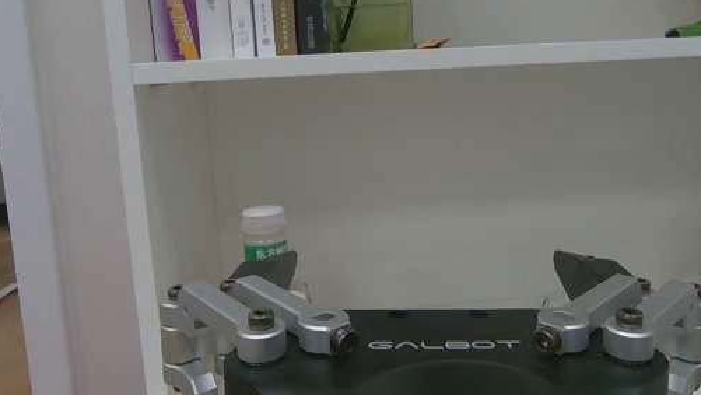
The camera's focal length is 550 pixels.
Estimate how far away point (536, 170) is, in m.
0.77
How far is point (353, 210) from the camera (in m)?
0.75
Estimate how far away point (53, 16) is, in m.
0.69
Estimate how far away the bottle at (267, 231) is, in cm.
51.2
